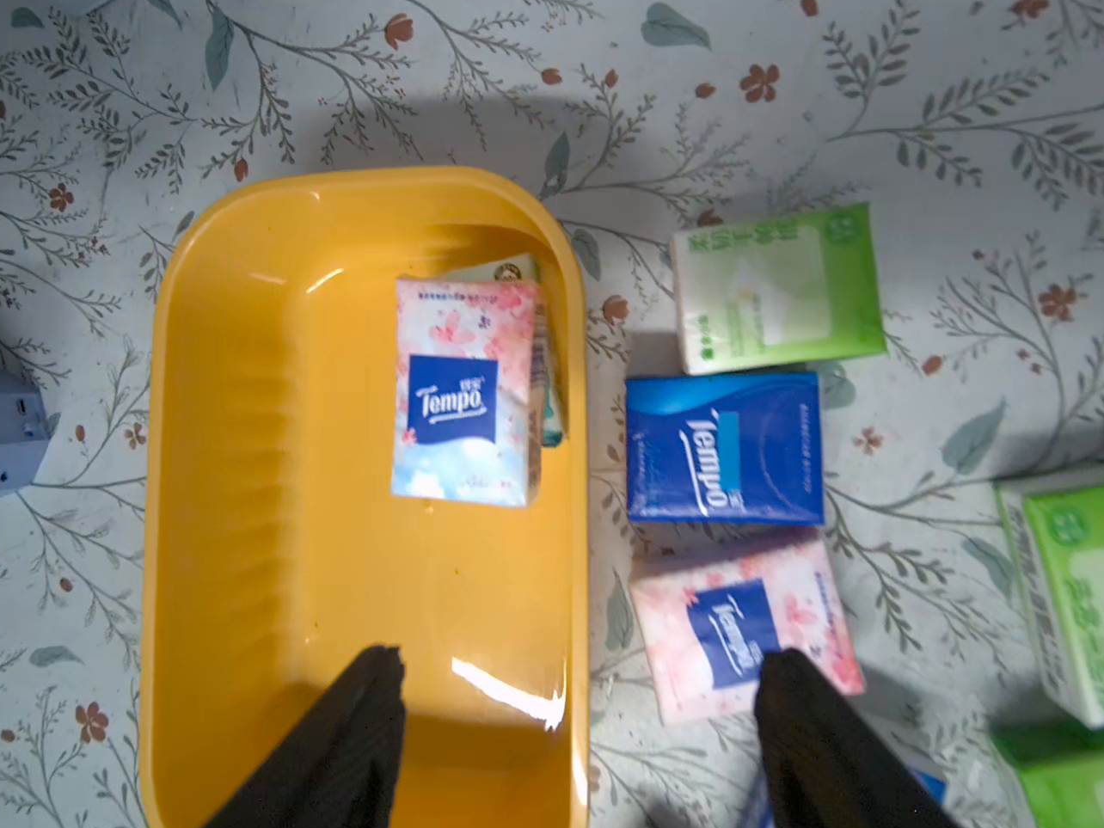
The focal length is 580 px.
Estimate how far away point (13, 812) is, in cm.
28.8
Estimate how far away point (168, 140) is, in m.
0.29
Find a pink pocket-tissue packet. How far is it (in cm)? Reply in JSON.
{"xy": [741, 603], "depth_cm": 21.3}
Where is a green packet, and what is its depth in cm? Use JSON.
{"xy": [775, 284], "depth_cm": 21.7}
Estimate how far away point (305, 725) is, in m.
0.07
